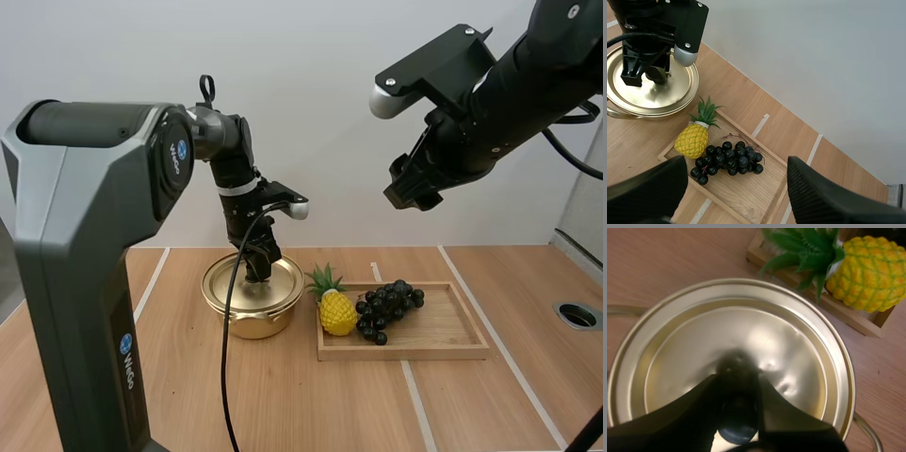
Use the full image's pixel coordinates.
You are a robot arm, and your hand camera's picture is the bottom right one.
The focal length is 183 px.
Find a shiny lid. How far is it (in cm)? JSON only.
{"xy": [748, 331], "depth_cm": 13.1}
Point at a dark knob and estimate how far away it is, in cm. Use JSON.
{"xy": [738, 426], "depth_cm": 10.7}
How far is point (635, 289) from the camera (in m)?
0.186
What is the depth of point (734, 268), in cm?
19.0
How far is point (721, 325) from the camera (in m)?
0.130
